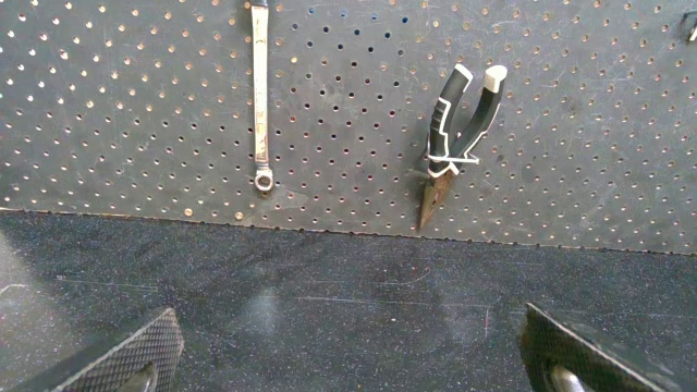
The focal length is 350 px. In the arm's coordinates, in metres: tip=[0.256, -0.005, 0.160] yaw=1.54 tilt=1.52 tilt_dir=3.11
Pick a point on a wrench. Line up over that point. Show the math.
Wrench: pixel (259, 93)
Where the gripper would land: below the image
Offset right in the image ≈ -0.089 m
Offset up in the image ≈ 0.245 m
Image right, in the arm's axes = (cos(yaw), sin(yaw)) = (cos(1.54), sin(1.54)) = (0.031, 1.000)
Image up, in the arm's axes = (-sin(yaw), cos(yaw)) = (-1.000, 0.031)
Move = offset right × image right + offset up × image up = -0.089 × (0.031, 1.000) + 0.245 × (-1.000, 0.031) = (-0.248, -0.081) m
Target = tip + move = (0.256, -0.005) + (-0.248, -0.081) = (0.008, -0.086) m
Length of the move = √((-0.248)² + (-0.081)²) = 0.261 m
Lined up before the move (within 0.02 m)? 0.261 ≥ 0.02, so no
